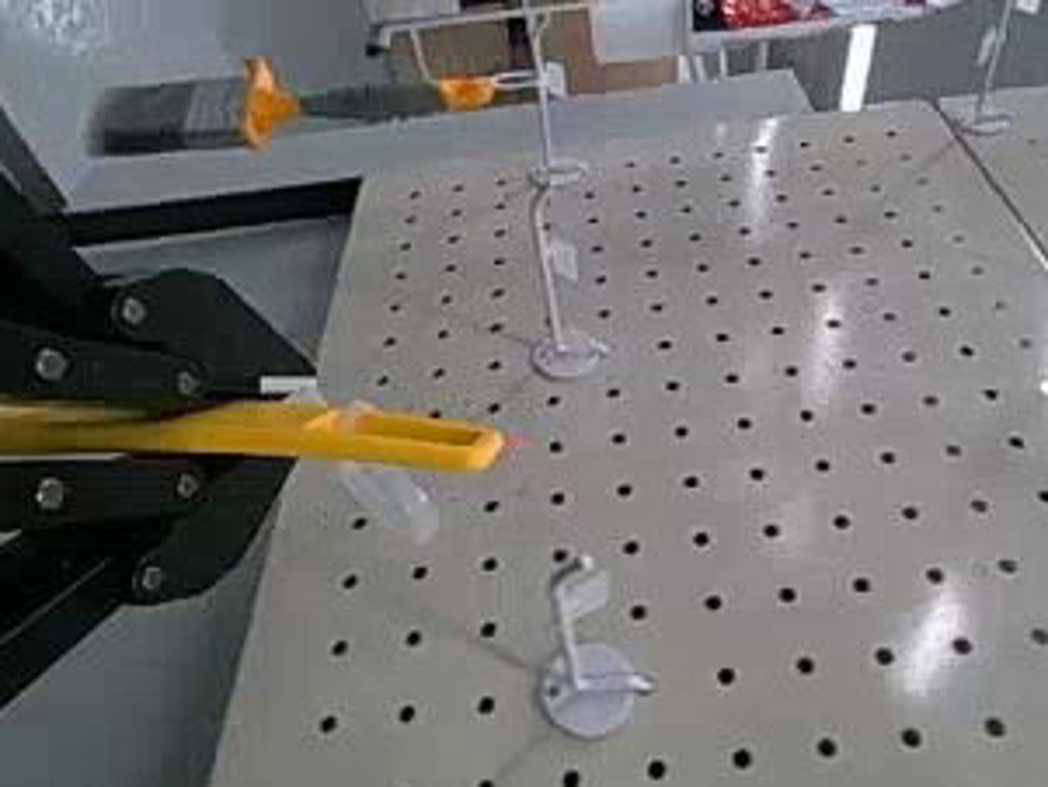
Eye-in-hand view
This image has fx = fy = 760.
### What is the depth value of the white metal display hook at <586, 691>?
Seen from the camera, the white metal display hook at <586, 691> lies at a depth of 0.266 meters.

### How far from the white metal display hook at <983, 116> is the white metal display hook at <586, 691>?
Between the white metal display hook at <586, 691> and the white metal display hook at <983, 116>, the distance is 0.456 meters.

